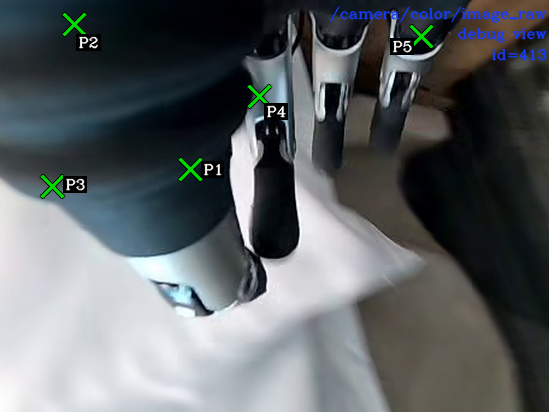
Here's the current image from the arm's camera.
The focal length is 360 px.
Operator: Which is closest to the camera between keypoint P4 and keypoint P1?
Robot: keypoint P1
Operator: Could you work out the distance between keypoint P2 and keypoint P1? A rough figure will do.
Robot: 26 millimeters
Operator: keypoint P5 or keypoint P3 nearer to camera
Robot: keypoint P3
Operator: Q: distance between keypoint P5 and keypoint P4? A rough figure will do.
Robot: 56 millimeters
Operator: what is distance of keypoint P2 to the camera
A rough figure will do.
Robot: 43 millimeters
